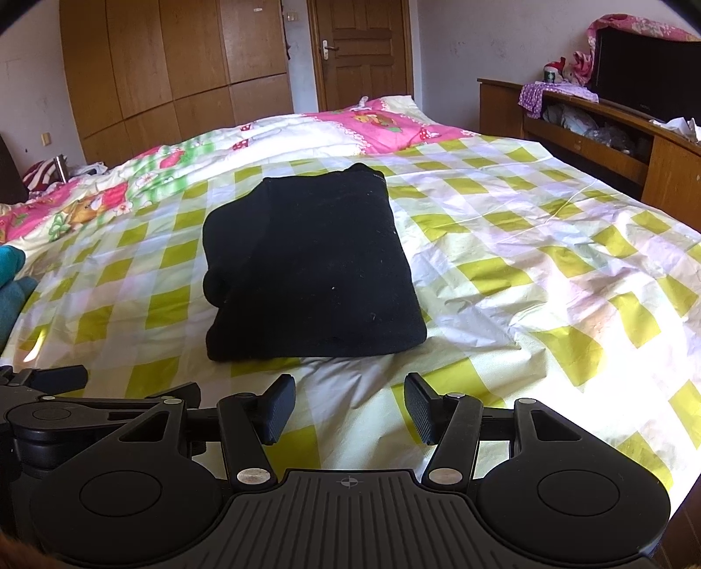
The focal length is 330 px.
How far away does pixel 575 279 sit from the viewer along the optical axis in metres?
0.271

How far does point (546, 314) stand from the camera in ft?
0.746

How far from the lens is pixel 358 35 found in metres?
2.094

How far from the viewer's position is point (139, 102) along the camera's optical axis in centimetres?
159.5

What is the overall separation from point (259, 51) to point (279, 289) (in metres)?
2.276

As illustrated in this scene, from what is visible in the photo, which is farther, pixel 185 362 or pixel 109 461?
pixel 185 362

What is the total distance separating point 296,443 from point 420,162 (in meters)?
0.549

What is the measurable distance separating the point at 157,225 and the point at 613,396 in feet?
2.060

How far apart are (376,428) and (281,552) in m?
0.150

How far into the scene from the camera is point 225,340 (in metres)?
0.237

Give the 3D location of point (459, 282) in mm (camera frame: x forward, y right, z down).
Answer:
(281, 96, -18)

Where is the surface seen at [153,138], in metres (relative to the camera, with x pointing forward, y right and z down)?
(1.803, -1.414, -1.166)

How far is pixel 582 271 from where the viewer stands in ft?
0.933

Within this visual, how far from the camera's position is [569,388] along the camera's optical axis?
169 mm

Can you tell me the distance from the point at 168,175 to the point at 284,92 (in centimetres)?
174.1

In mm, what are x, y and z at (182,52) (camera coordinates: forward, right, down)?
(1475, -1126, -1668)

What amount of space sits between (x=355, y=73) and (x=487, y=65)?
3.942 feet

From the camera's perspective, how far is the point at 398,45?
7.296 feet

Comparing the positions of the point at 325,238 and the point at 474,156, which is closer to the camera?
the point at 325,238

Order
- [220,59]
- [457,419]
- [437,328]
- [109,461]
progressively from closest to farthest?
[109,461] < [457,419] < [437,328] < [220,59]

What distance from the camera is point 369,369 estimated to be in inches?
8.76

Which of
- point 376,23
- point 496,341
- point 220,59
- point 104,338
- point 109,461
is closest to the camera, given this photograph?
point 109,461

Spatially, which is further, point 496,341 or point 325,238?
point 325,238
